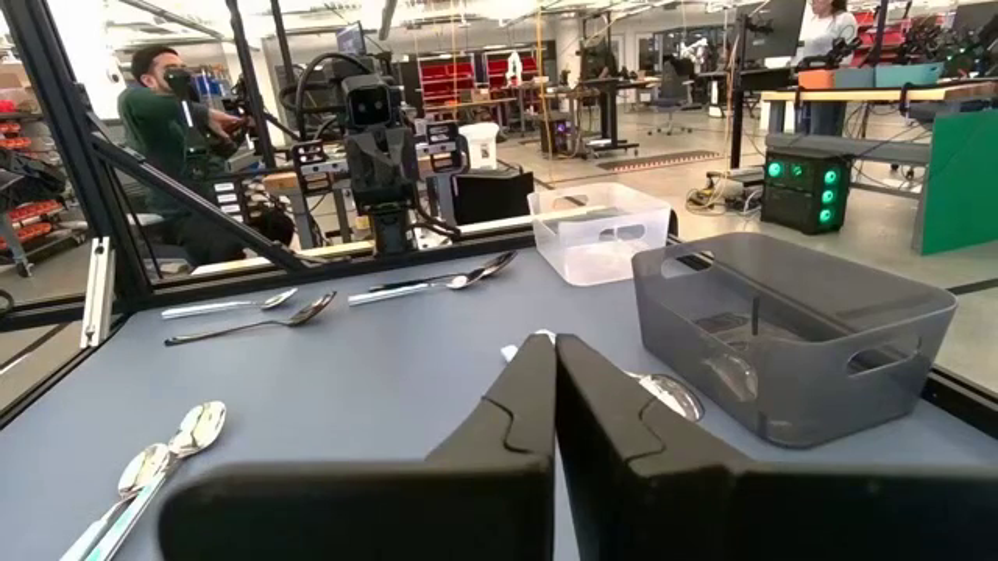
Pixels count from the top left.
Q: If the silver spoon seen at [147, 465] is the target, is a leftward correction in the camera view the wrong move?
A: no
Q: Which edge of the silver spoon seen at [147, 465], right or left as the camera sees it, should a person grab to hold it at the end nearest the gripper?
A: right
